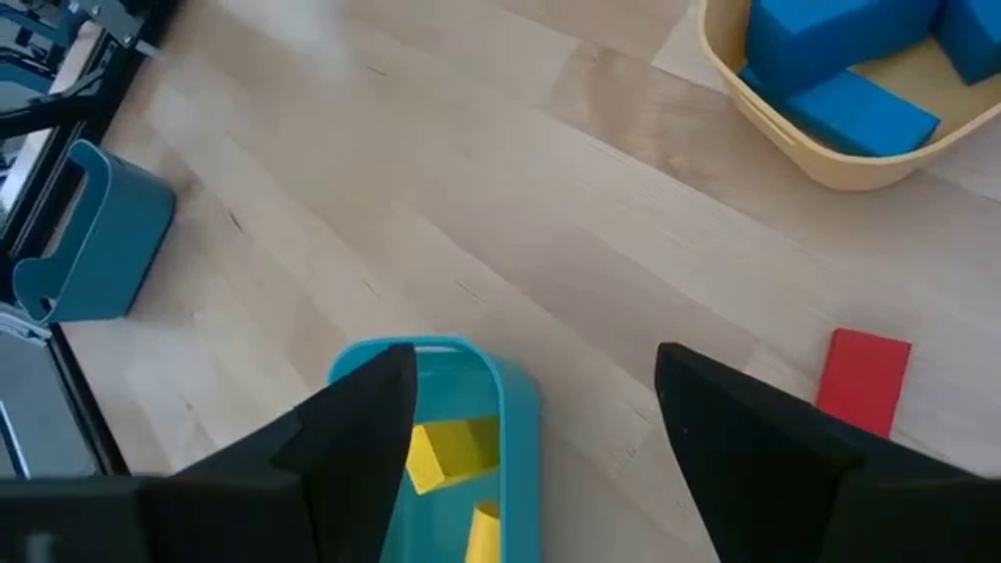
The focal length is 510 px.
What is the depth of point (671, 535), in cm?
22.4
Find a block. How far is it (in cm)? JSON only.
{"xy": [867, 357], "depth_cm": 19.1}
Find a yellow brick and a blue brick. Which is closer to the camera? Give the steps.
Yellow brick: at (454, 454), depth ≈ 23.3 cm
Blue brick: at (810, 36), depth ≈ 19.3 cm
Compare the depths: 19.3 < 23.3
Answer: blue brick
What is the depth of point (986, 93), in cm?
20.3
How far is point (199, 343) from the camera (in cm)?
40.8
